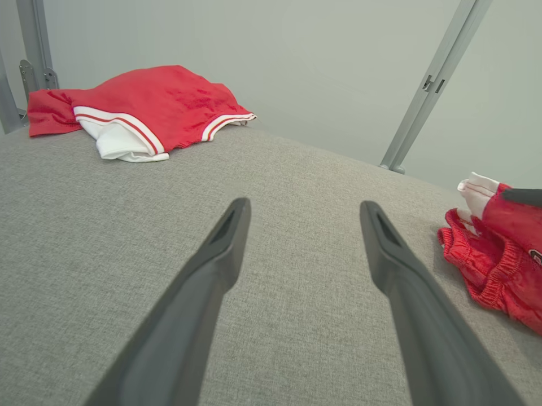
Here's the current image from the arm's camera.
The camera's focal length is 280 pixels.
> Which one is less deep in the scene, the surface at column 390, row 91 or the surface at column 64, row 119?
surface at column 64, row 119
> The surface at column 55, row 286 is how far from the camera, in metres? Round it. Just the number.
0.20
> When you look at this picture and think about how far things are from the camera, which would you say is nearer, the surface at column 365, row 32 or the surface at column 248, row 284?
surface at column 248, row 284
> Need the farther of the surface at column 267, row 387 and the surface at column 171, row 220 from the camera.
surface at column 171, row 220
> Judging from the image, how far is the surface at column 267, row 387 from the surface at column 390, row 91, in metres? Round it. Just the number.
0.69
